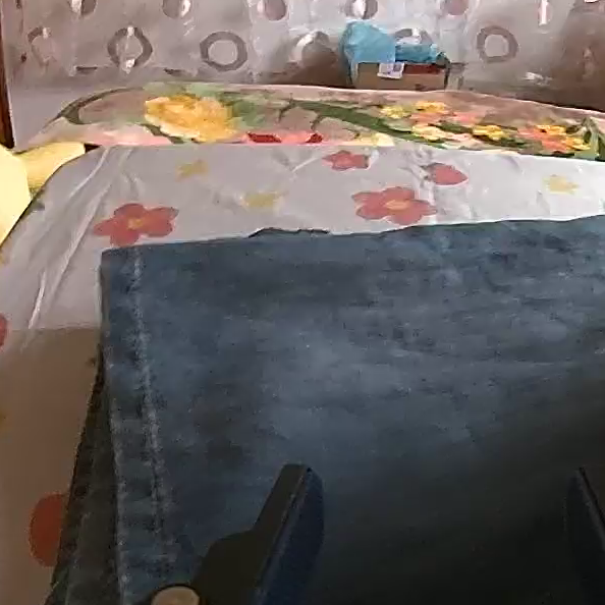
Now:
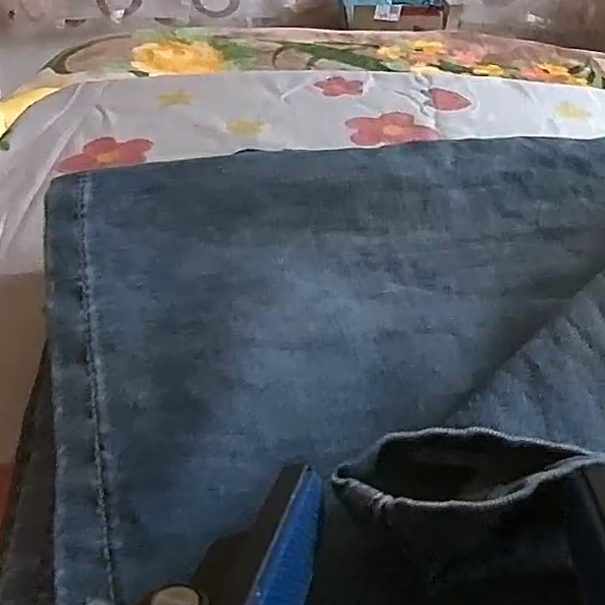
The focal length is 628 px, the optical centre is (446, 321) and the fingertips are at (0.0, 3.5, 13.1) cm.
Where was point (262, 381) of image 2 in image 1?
[289, 433]
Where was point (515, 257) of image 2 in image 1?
[503, 325]
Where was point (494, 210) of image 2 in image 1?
[484, 285]
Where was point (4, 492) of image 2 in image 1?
[61, 517]
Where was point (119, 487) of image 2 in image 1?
[173, 515]
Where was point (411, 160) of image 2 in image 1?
[412, 244]
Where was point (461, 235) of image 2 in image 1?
[457, 308]
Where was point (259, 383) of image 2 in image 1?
[286, 435]
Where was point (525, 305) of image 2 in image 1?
[513, 367]
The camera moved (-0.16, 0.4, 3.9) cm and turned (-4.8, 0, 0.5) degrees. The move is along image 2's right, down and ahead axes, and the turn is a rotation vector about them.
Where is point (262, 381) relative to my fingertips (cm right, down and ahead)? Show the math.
Match in image 1: (289, 433)
Lens distortion: small
With the camera's turn undone = (289, 433) rotated by (4.8, 0, -0.5) degrees = (292, 381)
Shift in x = 292 − 262 = 30 px
Pixels from centre = 292 − 446 = -154 px
Depth = (focal length × move right − pixels from centre × move ahead) / shift = (628 × (-0.16) − (-154) × 3.9) / 30 = (-100.48 − (-600.6)) / 30 = 500.12 / 30 = 16.7 cm
Right of the camera ≈ -5.1 cm
Down from the camera ≈ 1.6 cm
Offset = (right, down, depth) − fingertips = (-5.1, 1.6, 16.7) − (0.0, 3.5, 13.1) = (-5.1, -1.9, 3.6) cm
If I closed now, would that point be between the fingertips? no
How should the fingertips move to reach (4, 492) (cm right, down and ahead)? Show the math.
Match in image 1: (61, 517)
Lens distortion: too large to triangulate
Estimated depth ≈ 15.3 cm
Right of the camera ≈ -13.6 cm
Down from the camera ≈ 5.3 cm
Offset = (right, down, depth) − fingertips = (-13.6, 5.3, 15.3) − (0.0, 3.5, 13.1) = (-13.6, 1.8, 2.2) cm
If I closed now, would that point be between the fingertips? no
